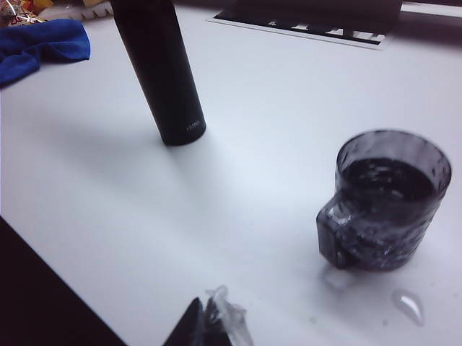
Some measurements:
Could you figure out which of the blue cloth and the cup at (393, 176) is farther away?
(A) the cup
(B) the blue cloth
(B) the blue cloth
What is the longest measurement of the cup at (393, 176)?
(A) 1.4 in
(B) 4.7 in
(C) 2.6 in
(B) 4.7 in
